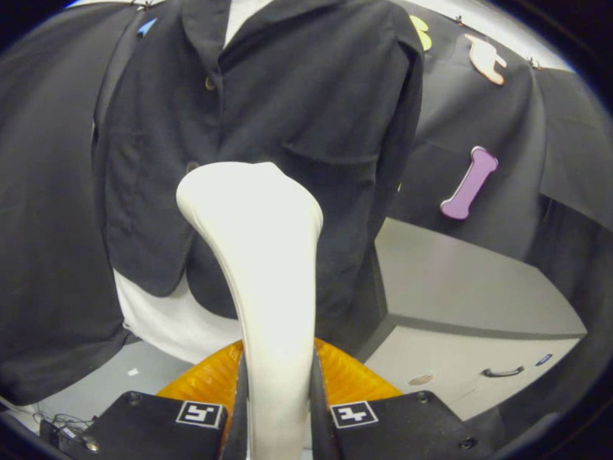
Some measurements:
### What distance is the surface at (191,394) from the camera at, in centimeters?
The camera is 6.7 cm from the surface at (191,394).

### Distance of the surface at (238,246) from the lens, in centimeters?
12.2 cm.

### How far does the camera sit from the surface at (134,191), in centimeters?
Roughly 21.4 cm from the viewpoint.

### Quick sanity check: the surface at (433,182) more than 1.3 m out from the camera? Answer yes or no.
No.

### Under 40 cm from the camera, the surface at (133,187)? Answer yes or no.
Yes.

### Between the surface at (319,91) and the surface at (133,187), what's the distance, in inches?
About 8.6 in, straight-line.

